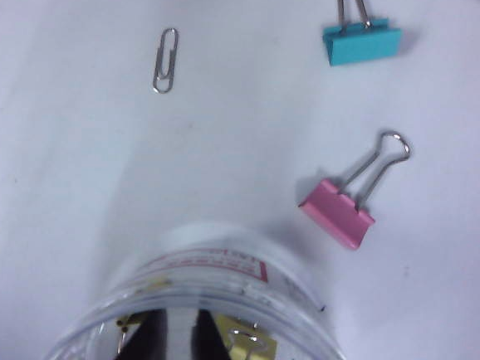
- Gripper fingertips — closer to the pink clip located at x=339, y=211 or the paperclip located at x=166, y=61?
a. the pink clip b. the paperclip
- a
